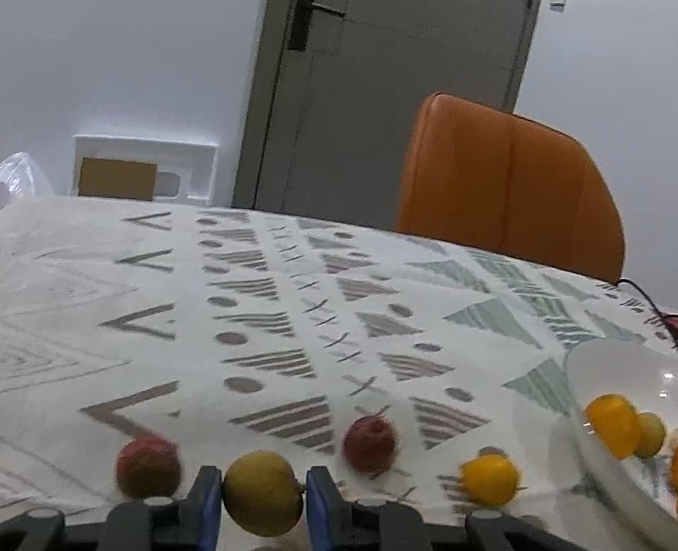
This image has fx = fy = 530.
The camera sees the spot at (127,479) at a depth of 0.173 m.
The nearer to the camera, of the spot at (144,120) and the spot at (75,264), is the spot at (75,264).
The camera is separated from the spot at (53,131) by 1.495 m.
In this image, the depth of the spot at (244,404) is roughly 0.238 m.
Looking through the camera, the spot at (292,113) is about 1.666 m away.
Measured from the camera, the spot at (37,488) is 0.165 m away.
